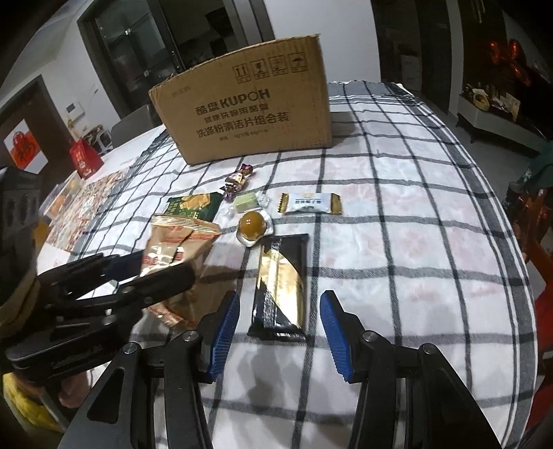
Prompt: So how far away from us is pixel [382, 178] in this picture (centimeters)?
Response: The camera is separated from pixel [382, 178] by 20.5 cm.

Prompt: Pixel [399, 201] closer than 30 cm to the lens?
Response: Yes

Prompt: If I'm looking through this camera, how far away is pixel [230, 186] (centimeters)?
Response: In camera coordinates, pixel [230, 186] has a depth of 23.5 cm.

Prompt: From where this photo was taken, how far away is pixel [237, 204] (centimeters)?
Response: Pixel [237, 204] lies at roughly 21.7 cm from the camera.

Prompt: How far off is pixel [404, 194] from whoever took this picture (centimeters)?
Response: In this image, the depth of pixel [404, 194] is roughly 18.5 cm.

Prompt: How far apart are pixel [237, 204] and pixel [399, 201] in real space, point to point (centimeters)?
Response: distance from pixel [237, 204] to pixel [399, 201] is roughly 16.4 cm

